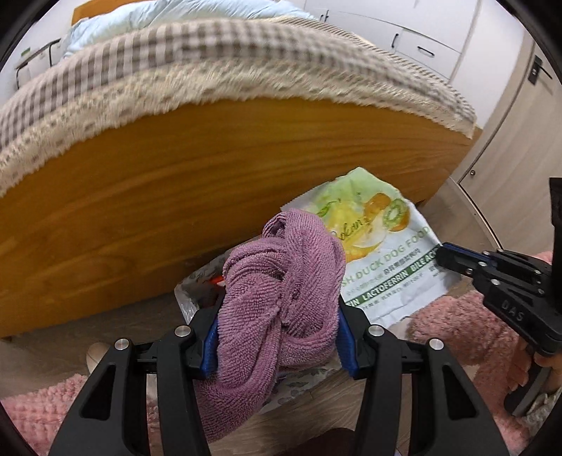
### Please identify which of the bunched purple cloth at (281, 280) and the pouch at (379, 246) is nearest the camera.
The bunched purple cloth.

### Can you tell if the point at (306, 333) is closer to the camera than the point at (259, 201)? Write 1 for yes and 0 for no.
1

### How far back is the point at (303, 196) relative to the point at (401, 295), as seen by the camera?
~8.8 centimetres.

